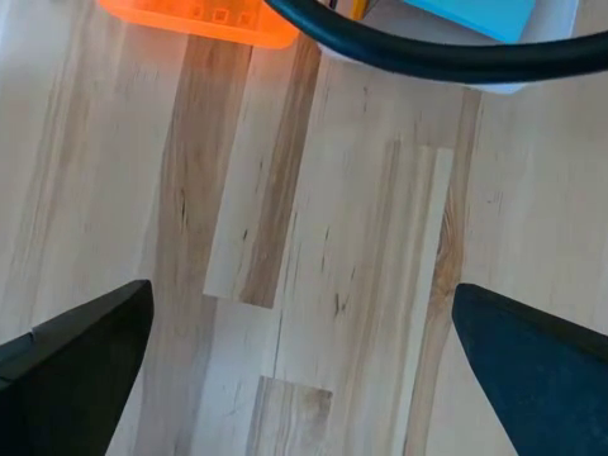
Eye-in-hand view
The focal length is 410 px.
Input: gripper to the light-blue notepad: go left or go right?
Options: right | left
Output: right
Input: The light-blue notepad: how far above or below the gripper axis, as the wrist camera sees it?
Options: 0.091 meters up | 0.091 meters down
Output: 0.091 meters up
Input: What forward distance along the tool axis separates the fingertips from the light-blue notepad?
Options: 0.100 meters | 0.163 meters
Output: 0.163 meters
